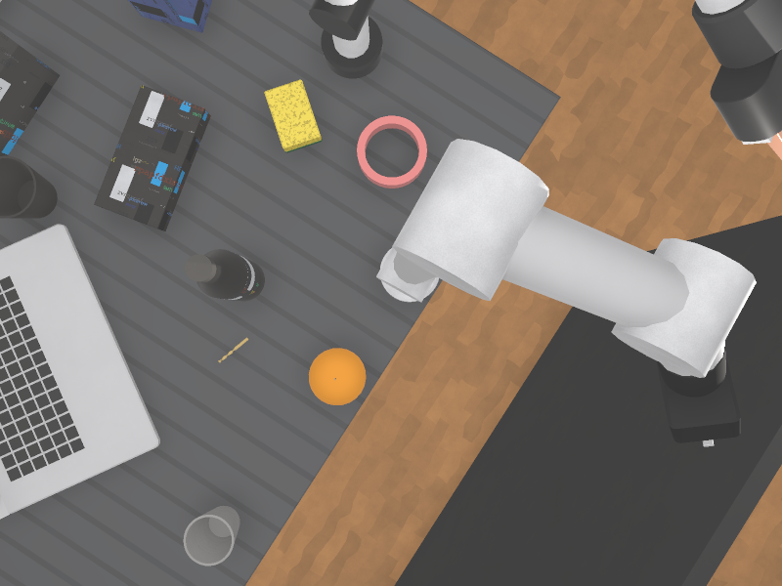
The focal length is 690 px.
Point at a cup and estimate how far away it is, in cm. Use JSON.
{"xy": [21, 190], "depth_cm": 98.5}
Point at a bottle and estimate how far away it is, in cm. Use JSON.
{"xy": [226, 274], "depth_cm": 81.0}
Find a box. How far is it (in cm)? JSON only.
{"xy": [152, 158], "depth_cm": 95.4}
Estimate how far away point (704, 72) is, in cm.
180.0
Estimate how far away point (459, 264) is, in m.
0.359
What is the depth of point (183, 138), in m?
0.955
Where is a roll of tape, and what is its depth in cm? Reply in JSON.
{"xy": [395, 124], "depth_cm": 97.3}
